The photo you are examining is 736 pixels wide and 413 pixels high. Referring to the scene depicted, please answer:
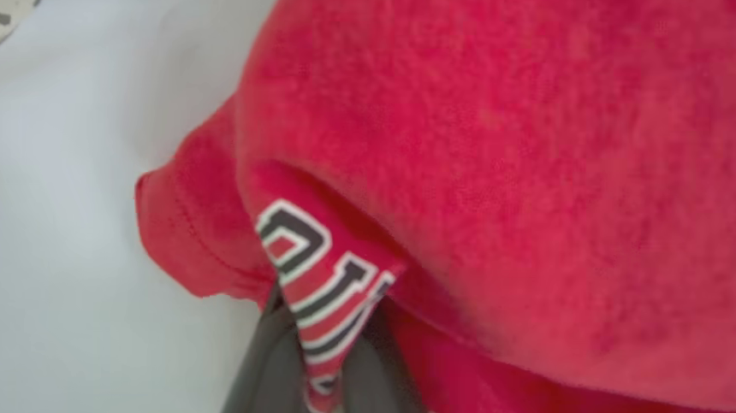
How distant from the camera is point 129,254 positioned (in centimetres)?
13.4

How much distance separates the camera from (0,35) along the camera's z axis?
0.12 meters

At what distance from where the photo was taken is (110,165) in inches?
5.31

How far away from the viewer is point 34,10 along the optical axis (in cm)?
12.1

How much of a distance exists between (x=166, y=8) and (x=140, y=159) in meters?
0.05

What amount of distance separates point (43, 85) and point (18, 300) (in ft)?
0.24

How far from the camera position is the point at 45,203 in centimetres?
12.6

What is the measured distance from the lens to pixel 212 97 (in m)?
0.14

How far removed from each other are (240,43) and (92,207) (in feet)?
0.25

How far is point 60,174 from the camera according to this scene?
0.13 meters

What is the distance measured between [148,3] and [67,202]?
0.07 metres

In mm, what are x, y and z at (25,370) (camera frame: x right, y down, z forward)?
(-109, 53, 117)

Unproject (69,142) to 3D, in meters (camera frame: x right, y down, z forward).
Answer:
(-0.101, -0.022, 0.129)

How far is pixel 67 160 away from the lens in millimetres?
129

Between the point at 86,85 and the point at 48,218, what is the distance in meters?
0.05

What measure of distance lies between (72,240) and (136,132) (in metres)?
0.04

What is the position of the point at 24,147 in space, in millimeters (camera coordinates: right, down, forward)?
(-113, -20, 122)

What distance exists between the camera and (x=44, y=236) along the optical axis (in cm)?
12.5
